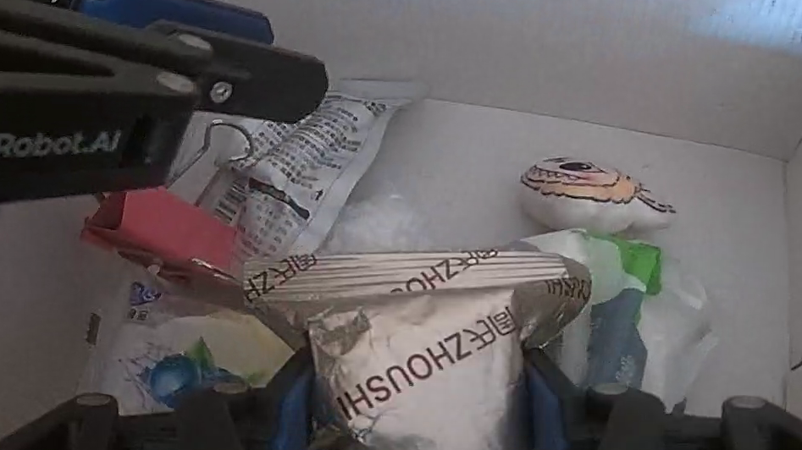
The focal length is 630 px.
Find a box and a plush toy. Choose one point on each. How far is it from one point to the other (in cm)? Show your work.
Box: pixel (754, 78), depth ≈ 22.1 cm
Plush toy: pixel (565, 192), depth ≈ 20.6 cm
Difference across the image ≈ 9.6 cm
Depth difference = 22.1 - 20.6 = 1.5 cm
Distance = sqrt(difference across the image^2 + depth difference^2) = sqrt(9.6^2 + 1.5^2) = 9.7 cm
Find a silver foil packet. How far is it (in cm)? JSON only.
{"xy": [415, 337], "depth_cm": 12.4}
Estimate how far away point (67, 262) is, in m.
0.204
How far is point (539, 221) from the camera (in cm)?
24.6
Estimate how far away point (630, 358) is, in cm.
16.5
